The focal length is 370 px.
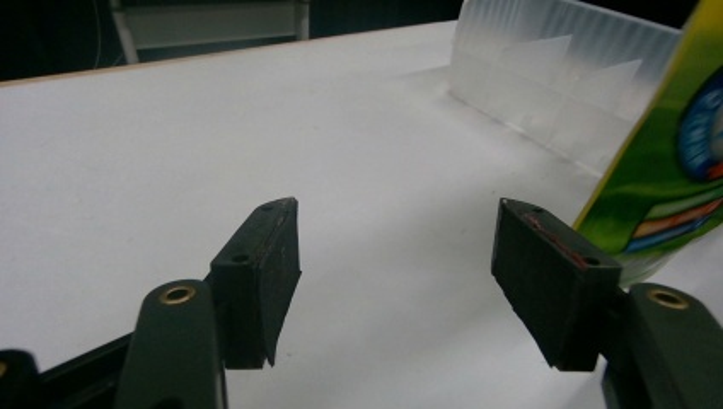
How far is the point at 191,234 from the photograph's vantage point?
0.267m

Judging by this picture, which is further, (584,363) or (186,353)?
(584,363)

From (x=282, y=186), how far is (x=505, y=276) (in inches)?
9.73

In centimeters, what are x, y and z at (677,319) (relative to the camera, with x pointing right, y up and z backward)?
(5.3, -1.9, -6.1)

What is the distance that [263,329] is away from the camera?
0.241 feet

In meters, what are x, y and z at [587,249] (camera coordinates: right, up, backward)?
(0.048, -0.010, -0.079)

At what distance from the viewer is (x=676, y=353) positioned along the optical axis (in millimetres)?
53

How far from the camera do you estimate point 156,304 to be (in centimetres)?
6.4

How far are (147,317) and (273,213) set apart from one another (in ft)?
0.120

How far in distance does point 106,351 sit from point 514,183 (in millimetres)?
343

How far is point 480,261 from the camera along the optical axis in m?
0.272

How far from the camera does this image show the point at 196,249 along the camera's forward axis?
0.257m

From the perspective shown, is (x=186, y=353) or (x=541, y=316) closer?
(x=186, y=353)

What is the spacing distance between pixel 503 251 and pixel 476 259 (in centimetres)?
18.0

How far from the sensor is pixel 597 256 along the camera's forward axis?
0.248 ft

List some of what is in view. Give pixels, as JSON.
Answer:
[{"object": "yellow pouch", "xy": [674, 171]}]

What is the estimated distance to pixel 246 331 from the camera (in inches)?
2.85
